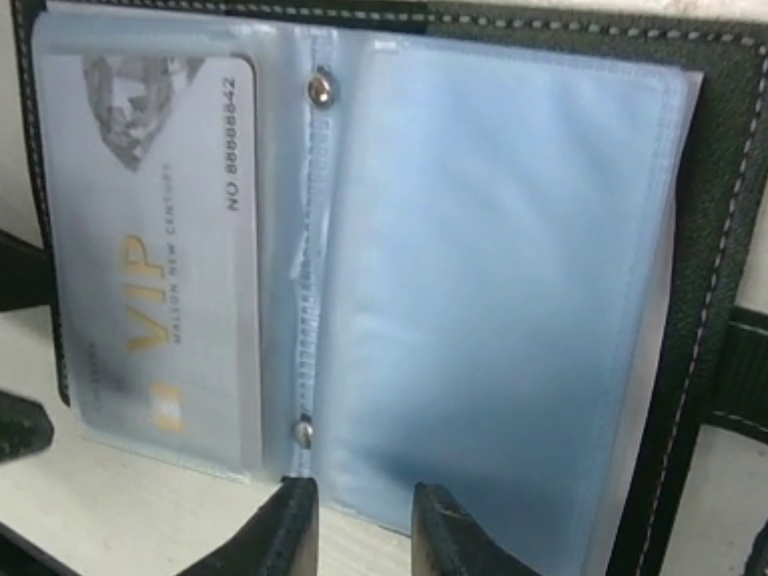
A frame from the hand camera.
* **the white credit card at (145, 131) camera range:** 161 mm
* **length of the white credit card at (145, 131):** 90 mm
